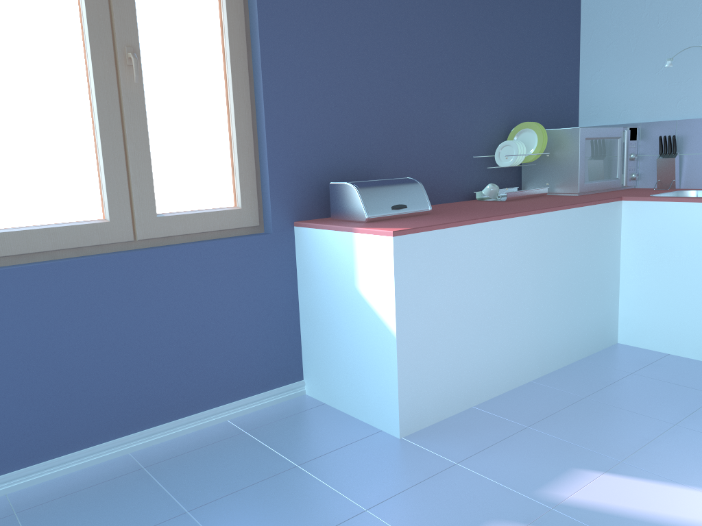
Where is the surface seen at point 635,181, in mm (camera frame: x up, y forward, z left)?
(473, 3507, -1639)

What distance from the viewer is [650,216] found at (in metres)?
2.90

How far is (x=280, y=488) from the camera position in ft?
6.19

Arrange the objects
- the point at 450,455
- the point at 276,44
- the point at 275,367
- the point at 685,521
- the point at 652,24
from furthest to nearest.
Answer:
the point at 652,24 > the point at 275,367 > the point at 276,44 > the point at 450,455 > the point at 685,521

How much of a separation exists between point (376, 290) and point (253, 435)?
713 mm

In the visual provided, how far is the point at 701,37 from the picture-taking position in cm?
316

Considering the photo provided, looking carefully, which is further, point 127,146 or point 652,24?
point 652,24

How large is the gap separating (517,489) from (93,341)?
145cm

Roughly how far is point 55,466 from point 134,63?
137 cm

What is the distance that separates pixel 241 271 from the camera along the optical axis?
2.38 m

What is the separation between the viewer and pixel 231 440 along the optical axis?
2227 millimetres

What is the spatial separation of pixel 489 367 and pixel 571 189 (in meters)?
1.23

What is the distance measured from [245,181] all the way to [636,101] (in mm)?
2384

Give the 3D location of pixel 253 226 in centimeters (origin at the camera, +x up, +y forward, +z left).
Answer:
(15, 245, 39)

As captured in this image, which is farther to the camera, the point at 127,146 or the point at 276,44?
the point at 276,44

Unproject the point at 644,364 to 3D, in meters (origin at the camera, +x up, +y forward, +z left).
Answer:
(-0.47, 2.81, -1.36)

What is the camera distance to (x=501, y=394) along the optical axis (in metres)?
2.53

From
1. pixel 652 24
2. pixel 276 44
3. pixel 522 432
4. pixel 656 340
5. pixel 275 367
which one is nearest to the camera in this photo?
pixel 522 432

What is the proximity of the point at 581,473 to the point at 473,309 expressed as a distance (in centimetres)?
71

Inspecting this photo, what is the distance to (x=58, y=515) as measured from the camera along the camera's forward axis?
5.89ft

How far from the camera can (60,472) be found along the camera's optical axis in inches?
79.7

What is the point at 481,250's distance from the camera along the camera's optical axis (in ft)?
7.73

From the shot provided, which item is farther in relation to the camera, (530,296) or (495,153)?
(495,153)
